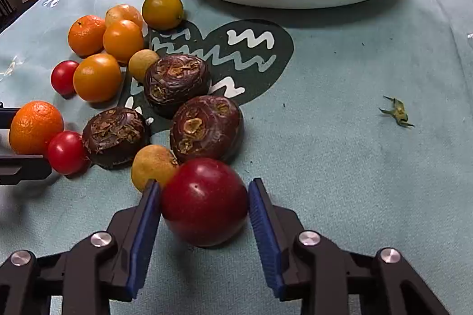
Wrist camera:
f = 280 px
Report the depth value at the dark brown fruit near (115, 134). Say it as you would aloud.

sixteen centimetres

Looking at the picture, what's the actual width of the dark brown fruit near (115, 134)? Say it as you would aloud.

four centimetres

